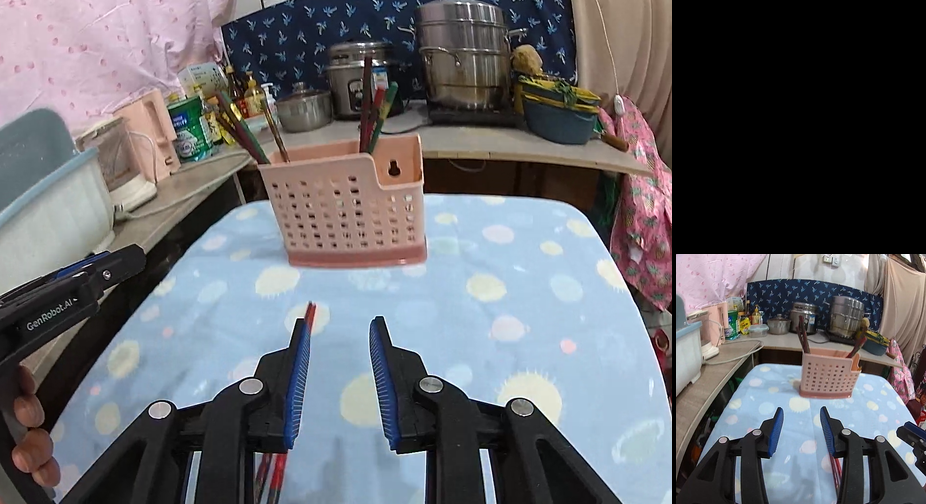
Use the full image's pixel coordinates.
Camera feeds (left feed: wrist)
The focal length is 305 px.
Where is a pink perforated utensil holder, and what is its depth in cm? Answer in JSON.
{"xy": [350, 214], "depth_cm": 34.4}
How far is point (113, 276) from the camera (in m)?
0.140
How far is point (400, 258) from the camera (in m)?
0.371
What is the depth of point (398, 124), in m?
0.811
